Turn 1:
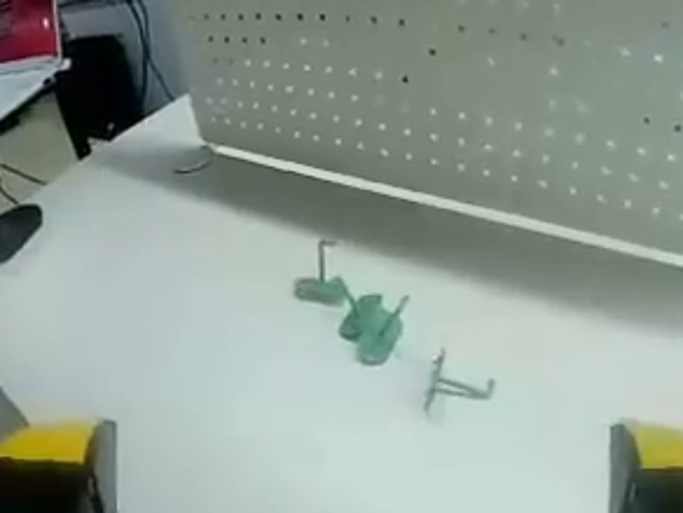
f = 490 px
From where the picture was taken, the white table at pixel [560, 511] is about 24.2 centimetres away.
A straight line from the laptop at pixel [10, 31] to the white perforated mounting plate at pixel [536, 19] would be 85.4 centimetres long.
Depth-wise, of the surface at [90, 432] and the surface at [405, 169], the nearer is the surface at [90, 432].
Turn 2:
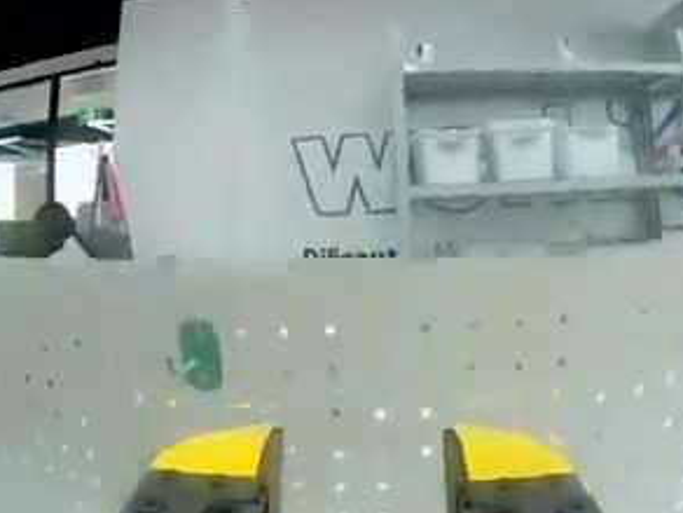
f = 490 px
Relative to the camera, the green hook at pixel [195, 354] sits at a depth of 28.5 centimetres.
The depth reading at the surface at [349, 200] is 277.1 centimetres.
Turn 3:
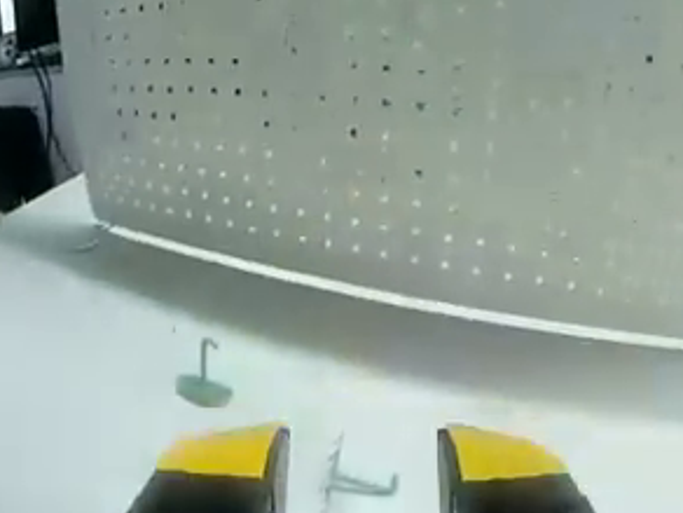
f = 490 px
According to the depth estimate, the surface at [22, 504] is 24.7 centimetres from the camera.
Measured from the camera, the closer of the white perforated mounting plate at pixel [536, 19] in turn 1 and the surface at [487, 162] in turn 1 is the white perforated mounting plate at pixel [536, 19] in turn 1.
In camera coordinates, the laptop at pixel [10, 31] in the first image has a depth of 67.3 centimetres.
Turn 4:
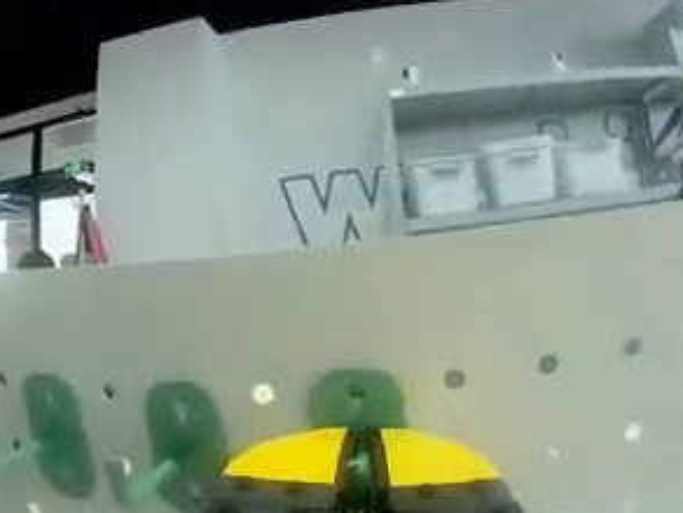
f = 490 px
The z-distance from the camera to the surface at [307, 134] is 268.8 centimetres.
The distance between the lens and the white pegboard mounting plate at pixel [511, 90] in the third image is 30.4 centimetres.
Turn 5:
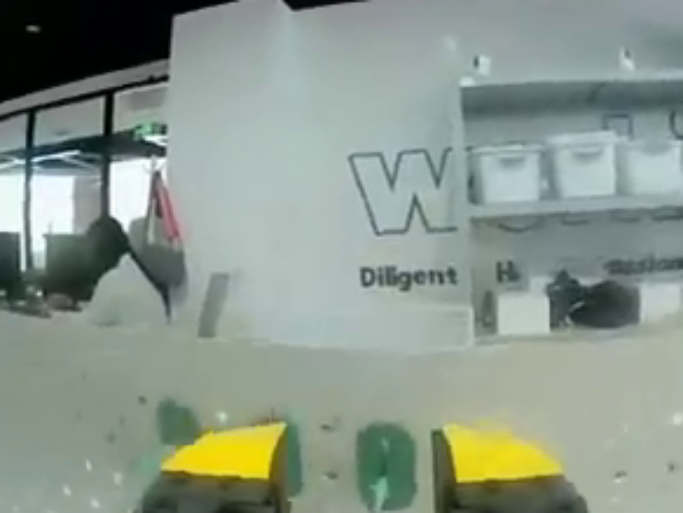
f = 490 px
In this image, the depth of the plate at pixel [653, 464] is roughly 17.5 centimetres.
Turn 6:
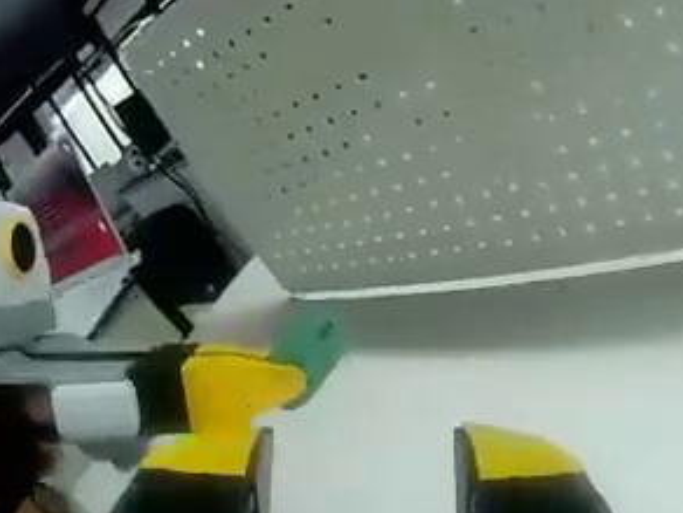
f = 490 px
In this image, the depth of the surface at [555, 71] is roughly 29.6 centimetres.
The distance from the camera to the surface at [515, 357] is 38.0 centimetres.
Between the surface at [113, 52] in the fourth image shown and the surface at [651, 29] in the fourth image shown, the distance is 329.5 centimetres.
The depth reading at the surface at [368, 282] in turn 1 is 40.8 centimetres.
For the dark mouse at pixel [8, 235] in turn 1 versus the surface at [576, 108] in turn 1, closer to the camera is the surface at [576, 108] in turn 1.
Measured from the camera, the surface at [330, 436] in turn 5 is 21.0 centimetres away.
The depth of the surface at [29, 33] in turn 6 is 57.9 centimetres.
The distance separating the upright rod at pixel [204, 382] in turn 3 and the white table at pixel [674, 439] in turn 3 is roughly 34.6 centimetres.
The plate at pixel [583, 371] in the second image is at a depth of 25.7 centimetres.
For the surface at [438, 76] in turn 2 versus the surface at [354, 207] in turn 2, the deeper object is the surface at [354, 207] in turn 2.
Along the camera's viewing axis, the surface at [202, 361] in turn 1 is 36.2 centimetres out.
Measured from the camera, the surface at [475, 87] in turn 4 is 200.3 centimetres away.
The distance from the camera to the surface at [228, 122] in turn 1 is 56.2 centimetres.
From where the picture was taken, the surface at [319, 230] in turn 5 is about 282.3 centimetres away.
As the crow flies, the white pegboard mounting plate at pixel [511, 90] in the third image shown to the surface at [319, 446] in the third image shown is 26.7 centimetres.
